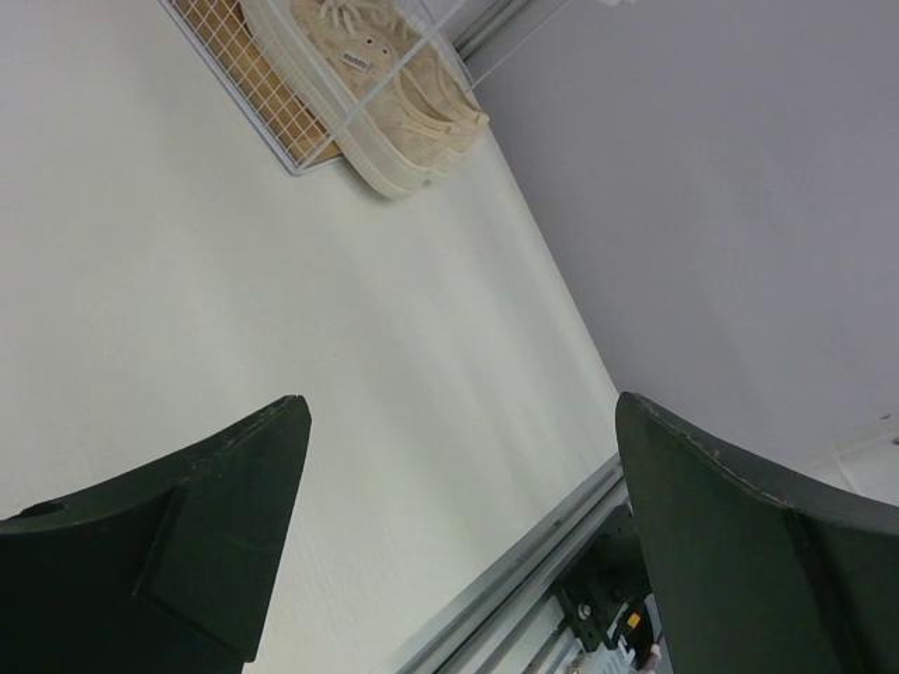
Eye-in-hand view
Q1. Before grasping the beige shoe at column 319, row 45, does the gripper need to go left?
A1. yes

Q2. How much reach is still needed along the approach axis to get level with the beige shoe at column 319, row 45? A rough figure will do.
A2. about 0.42 meters

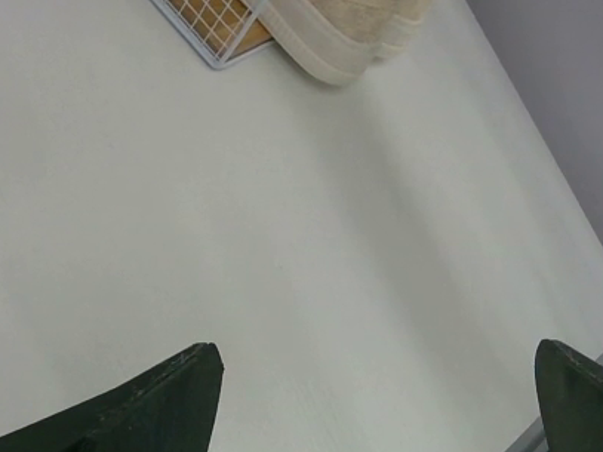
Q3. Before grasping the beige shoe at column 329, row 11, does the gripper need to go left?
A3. yes

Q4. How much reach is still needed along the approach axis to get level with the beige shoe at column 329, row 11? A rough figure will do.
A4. about 0.36 meters

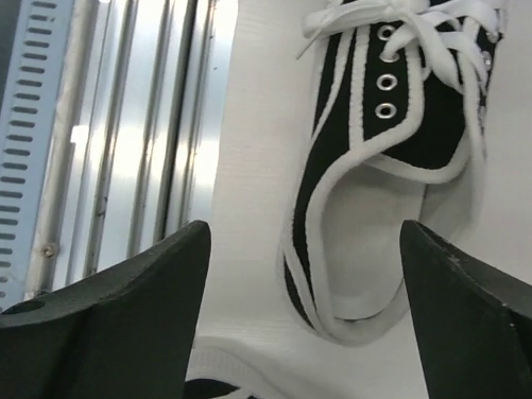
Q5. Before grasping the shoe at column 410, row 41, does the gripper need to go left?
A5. no

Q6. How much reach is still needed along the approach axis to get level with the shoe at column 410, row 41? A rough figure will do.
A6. about 0.08 meters

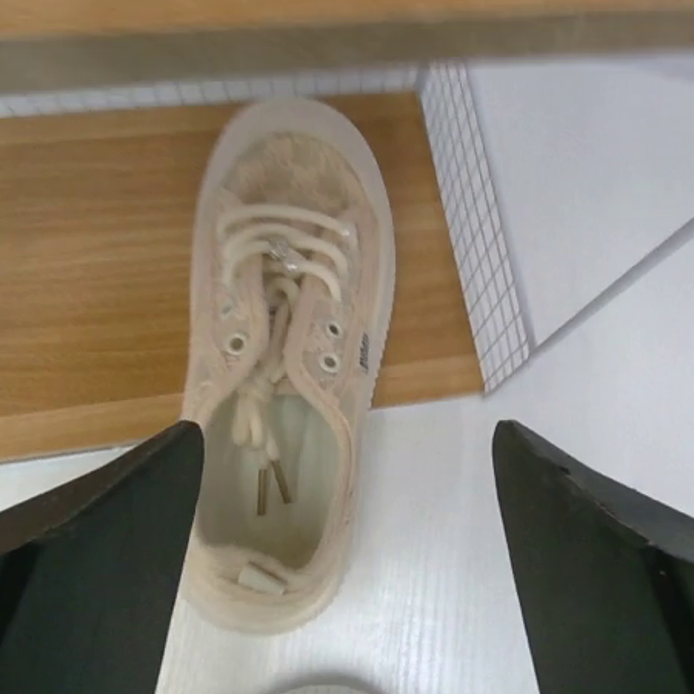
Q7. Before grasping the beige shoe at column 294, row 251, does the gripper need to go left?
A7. yes

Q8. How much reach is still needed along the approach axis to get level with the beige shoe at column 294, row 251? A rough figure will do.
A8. about 0.11 meters

